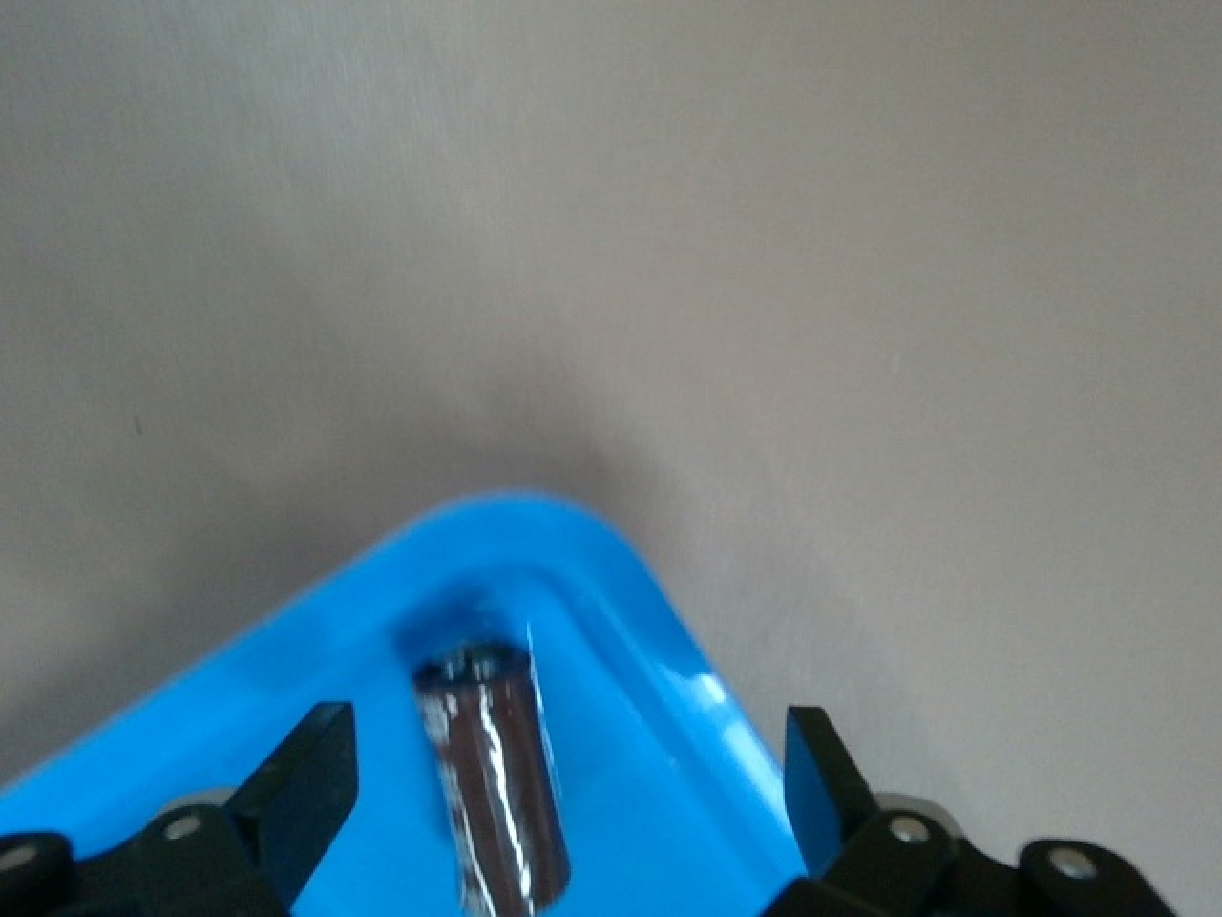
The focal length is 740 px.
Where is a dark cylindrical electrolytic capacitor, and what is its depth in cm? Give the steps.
Position in the image: (478, 696)
Edges: (445, 790), (548, 771)
Span in pixels = √((548 − 445)² + (790 − 771)²) = 105 px
Actual span ≈ 2.4 cm
Depth = focal length × actual span / span in pixels = 740 × 2.4 / 105 = 16.9 cm
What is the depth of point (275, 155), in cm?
17.4
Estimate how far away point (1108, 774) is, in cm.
23.1
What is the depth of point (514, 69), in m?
0.18
